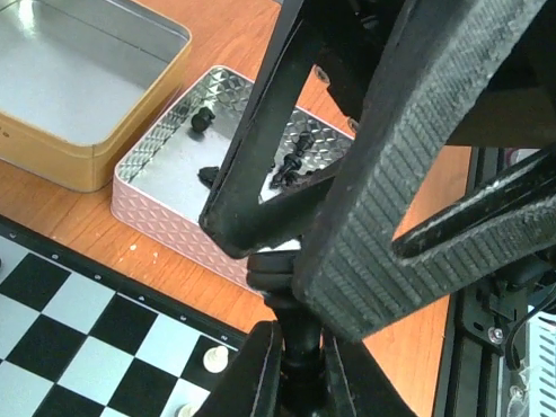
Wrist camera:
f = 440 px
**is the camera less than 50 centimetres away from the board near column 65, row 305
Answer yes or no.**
yes

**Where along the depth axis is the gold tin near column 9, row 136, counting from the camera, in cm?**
approximately 32.5 centimetres

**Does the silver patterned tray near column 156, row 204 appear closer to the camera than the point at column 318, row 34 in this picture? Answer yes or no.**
no

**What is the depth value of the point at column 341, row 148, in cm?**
approximately 44.0 centimetres

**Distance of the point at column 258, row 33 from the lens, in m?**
approximately 0.554 metres

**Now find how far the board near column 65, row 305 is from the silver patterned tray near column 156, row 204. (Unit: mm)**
approximately 87 millimetres

